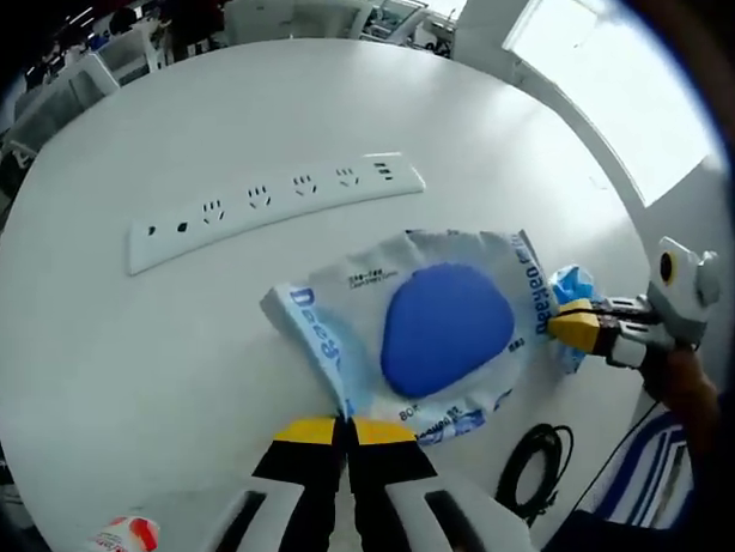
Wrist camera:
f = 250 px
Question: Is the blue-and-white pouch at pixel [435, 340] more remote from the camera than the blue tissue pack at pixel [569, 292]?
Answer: Nope

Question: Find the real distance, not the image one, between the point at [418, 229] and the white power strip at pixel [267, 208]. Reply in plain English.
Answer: It's about 13.2 cm.

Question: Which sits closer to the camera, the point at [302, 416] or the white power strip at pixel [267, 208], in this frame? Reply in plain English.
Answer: Going with the point at [302, 416].

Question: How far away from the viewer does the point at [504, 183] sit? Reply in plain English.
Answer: The depth is 28.2 cm.

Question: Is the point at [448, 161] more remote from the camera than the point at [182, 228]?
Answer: Yep

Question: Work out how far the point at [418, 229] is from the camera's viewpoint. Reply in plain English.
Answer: Looks like 22.2 cm.

